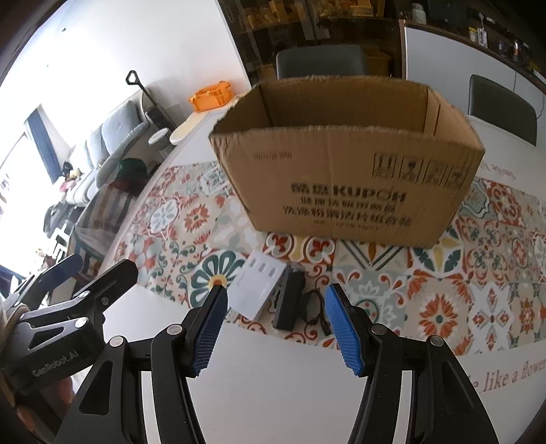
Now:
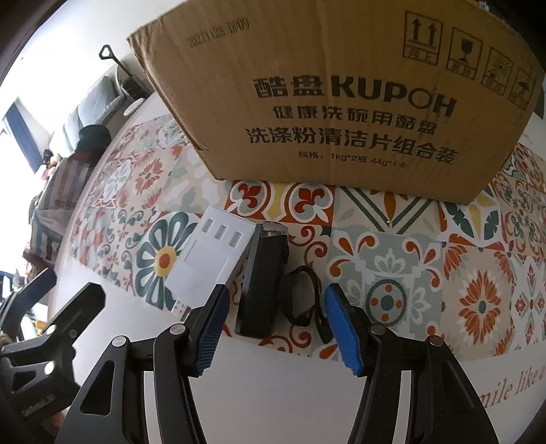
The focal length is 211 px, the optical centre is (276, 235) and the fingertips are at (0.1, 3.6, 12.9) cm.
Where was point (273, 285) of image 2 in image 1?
[295, 301]
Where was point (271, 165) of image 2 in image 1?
[295, 226]
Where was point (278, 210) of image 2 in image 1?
[299, 254]
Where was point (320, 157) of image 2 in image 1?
[326, 223]
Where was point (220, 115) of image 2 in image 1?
[267, 197]
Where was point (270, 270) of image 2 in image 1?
[294, 292]
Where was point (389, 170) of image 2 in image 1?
[370, 231]
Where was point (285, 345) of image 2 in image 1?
[301, 339]
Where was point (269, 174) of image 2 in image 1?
[294, 231]
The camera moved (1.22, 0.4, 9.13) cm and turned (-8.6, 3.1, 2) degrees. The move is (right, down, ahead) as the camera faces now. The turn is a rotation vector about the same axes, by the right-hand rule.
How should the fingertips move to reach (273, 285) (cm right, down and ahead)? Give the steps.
Match in image 1: (295, 301)
Lens distortion: too large to triangulate
Estimated depth: about 11.8 cm
Right of the camera = (x - centre x) * depth / focal length = (273 - 276) * 11.8 / 211 = -0.2 cm
Down from the camera = (y - centre y) * depth / focal length = (285 - 235) * 11.8 / 211 = 2.8 cm
Offset = (right, down, depth) - fingertips = (-0.2, 2.8, 11.8) - (0.1, 3.6, 12.9) = (-0.3, -0.8, -1.1) cm
Would the fingertips close on that exact spot? maybe
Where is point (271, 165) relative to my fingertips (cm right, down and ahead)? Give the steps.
Match in image 1: (295, 226)
Lens distortion: too large to triangulate
Estimated depth: about 15.0 cm
Right of the camera = (x - centre x) * depth / focal length = (271 - 276) * 15.0 / 211 = -0.4 cm
Down from the camera = (y - centre y) * depth / focal length = (165 - 235) * 15.0 / 211 = -5.0 cm
Offset = (right, down, depth) - fingertips = (-0.4, -5.0, 15.0) - (0.1, 3.6, 12.9) = (-0.5, -8.6, 2.1) cm
Would the fingertips close on that exact spot? no
